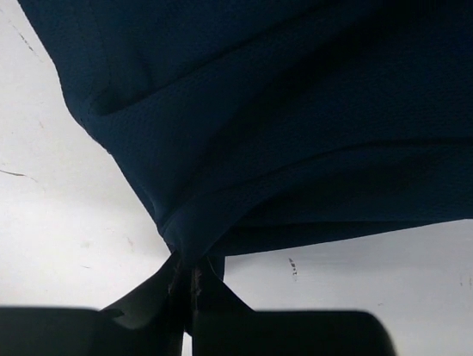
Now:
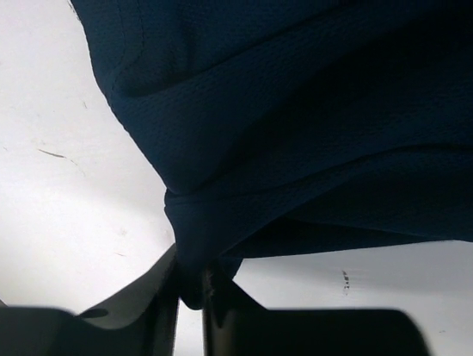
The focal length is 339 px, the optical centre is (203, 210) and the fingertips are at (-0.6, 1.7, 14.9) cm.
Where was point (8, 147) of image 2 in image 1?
out of view
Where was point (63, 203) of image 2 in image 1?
[25, 221]
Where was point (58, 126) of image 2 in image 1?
[17, 146]
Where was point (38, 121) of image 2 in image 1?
out of view
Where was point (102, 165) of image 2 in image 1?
[62, 179]
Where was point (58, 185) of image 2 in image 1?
[18, 203]
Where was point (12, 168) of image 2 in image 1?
out of view
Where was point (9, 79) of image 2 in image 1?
out of view
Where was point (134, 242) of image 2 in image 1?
[98, 253]
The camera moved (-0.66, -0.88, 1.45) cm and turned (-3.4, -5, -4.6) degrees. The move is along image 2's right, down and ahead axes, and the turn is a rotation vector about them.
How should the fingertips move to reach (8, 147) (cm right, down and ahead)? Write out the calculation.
In image 1: out of view, so can't triangulate
Depth by eye ~ 16.7 cm
Right of the camera ~ -9.8 cm
Down from the camera ~ -3.1 cm
Offset = (right, down, depth) - fingertips = (-9.8, -3.1, 16.7) - (-0.6, 1.7, 14.9) = (-9.2, -4.8, 1.8) cm
Between the fingers? no
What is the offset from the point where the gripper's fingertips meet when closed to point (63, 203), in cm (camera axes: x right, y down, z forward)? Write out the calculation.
In image 1: (25, 221)
Lens distortion: small
Corrected for the turn = (25, 221) rotated by (3.4, 5, 4.6) degrees = (61, 188)
Shift in y = 188 - 203 = -15 px
Pixels from centre = 188 - 210 = -22 px
Depth = (focal length * move down - pixels from centre * move ahead) / shift = (339 * (-0.88) - (-22) * 1.45) / (-15) = (-298.32 - (-31.9)) / (-15) = -266.42 / (-15) = 17.8 cm
Right of the camera = (x - centre x) * depth / focal length = (63 - 203) * 17.8 / 339 = -7.4 cm
Down from the camera = (y - centre y) * depth / focal length = (203 - 210) * 17.8 / 339 = -0.4 cm
Offset = (right, down, depth) - fingertips = (-7.4, -0.4, 17.8) - (-0.6, 1.7, 14.9) = (-6.8, -2.1, 2.9) cm
Between the fingers? no
